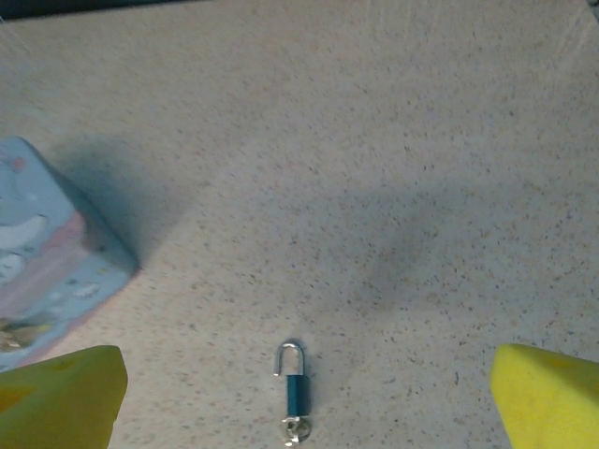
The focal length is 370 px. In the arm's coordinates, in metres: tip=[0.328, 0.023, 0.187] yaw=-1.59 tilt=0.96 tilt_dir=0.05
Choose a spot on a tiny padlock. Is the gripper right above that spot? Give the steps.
Tiny padlock: at (296, 391)
Going straight down, the gripper lands at: (331, 402)
Offset right in the picture: about -0.022 m
Offset up in the picture: about 0.006 m
Picture right, in the arm's axes = (cos(yaw), sin(yaw)) = (cos(-1.59), sin(-1.59)) = (-0.019, -1.000)
Picture up, in the arm's axes = (-sin(yaw), cos(yaw)) = (1.000, -0.019)
Move = offset right * picture right + offset up * picture up = -0.022 * (-0.019, -1.000) + 0.006 * (1.000, -0.019) = (0.006, 0.022) m
Target = tip + move = (0.328, 0.023) + (0.006, 0.022) = (0.334, 0.045) m
Length of the move = sqrt(0.006^2 + 0.022^2) = 0.023 m
Lined up (within 0.02 m)? 0.023 >= 0.02, so no
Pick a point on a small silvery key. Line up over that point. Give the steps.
Small silvery key: at (294, 431)
Going straight down, the gripper lands at: (331, 402)
Offset right in the picture: about -0.025 m
Offset up in the picture: about -0.017 m
Picture right, in the arm's axes = (cos(yaw), sin(yaw)) = (cos(-1.59), sin(-1.59)) = (-0.019, -1.000)
Picture up, in the arm's axes = (-sin(yaw), cos(yaw)) = (1.000, -0.019)
Move = offset right * picture right + offset up * picture up = -0.025 * (-0.019, -1.000) + (-0.017) * (1.000, -0.019) = (-0.017, 0.025) m
Target = tip + move = (0.328, 0.023) + (-0.017, 0.025) = (0.311, 0.048) m
Length of the move = sqrt((-0.017)^2 + 0.025^2) = 0.030 m
Already lined up (within 0.02 m)? 0.030 >= 0.02, so no
